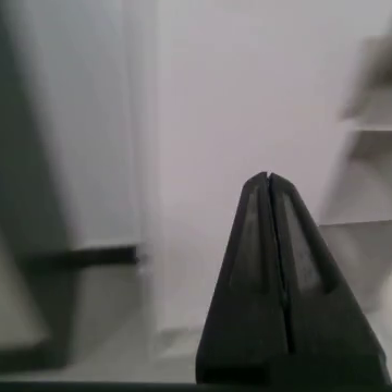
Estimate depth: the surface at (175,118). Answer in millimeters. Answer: Approximately 423 mm
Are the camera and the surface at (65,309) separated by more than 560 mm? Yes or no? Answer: Yes
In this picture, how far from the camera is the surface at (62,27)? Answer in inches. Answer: Approximately 23.7 in
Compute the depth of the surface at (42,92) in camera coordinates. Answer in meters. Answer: Approximately 0.664 m
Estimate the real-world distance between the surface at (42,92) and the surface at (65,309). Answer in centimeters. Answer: Approximately 43.7 cm
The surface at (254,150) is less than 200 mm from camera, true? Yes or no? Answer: No
